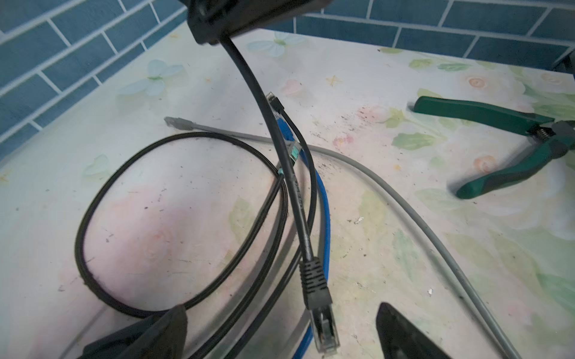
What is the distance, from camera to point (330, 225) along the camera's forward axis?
8.18 inches

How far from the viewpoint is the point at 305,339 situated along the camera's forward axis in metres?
0.15

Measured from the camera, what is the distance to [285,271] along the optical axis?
0.18 meters

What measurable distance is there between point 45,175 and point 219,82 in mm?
274

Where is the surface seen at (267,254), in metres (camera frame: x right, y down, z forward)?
(-0.012, 0.054, 0.199)

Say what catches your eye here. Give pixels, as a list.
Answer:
- clear plug (323, 326)

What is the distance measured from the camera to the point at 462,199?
210 mm

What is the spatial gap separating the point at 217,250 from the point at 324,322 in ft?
0.45

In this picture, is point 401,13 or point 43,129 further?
point 401,13

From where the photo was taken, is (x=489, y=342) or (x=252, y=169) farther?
(x=252, y=169)

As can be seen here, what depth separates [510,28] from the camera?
32.6 cm

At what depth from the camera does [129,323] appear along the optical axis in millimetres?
179

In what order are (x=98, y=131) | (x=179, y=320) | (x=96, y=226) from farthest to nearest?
1. (x=98, y=131)
2. (x=96, y=226)
3. (x=179, y=320)

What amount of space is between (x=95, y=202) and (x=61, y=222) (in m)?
0.04

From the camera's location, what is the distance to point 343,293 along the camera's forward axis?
177 mm

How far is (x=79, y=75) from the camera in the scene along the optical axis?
36.5 cm

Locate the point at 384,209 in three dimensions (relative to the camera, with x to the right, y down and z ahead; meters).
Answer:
(0.110, 0.013, 0.212)

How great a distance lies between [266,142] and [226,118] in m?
0.08
